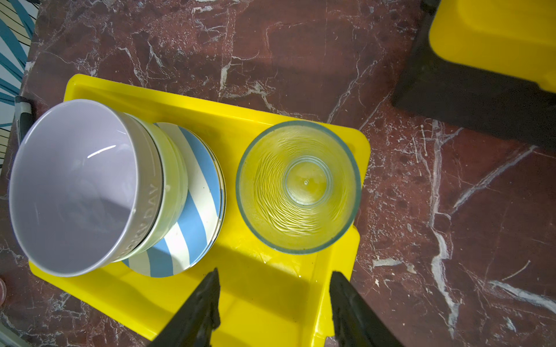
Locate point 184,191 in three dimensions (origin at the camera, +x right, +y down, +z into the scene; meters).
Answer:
(-0.103, 0.024, 0.230)

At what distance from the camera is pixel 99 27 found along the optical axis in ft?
1.224

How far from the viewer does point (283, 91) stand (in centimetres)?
28.5

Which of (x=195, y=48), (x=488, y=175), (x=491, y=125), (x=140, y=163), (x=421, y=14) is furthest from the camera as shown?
(x=195, y=48)

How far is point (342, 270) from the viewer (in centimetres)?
16.6

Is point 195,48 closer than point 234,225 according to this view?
No

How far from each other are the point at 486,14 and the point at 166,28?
1.336 feet

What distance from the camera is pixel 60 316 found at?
0.367m

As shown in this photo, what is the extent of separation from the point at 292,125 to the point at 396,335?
0.921ft

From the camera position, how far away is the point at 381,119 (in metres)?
0.254

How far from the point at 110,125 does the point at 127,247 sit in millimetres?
117

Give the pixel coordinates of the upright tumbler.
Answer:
(300, 185)

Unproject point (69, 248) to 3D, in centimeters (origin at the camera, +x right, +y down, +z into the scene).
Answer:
(-20.7, 7.6, 19.9)

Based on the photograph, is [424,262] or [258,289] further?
[258,289]

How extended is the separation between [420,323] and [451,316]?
0.114ft

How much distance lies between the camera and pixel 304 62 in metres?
0.280

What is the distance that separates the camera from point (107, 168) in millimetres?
236

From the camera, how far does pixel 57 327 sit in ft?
1.203
